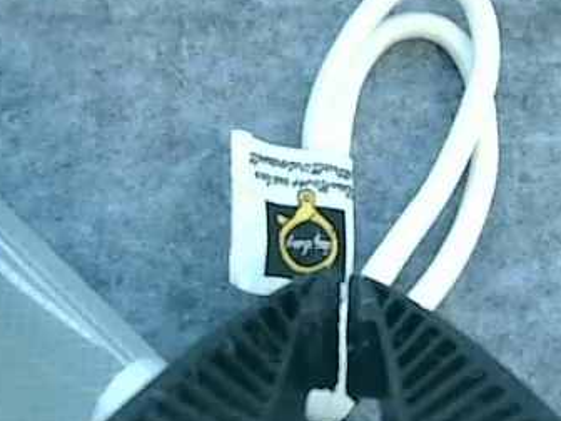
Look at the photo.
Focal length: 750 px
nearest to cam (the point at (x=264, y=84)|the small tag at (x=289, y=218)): The small tag at (x=289, y=218).
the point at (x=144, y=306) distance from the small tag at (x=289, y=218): 0.038 metres.
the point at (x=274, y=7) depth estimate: 0.167 metres.
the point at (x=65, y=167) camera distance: 0.165 metres.
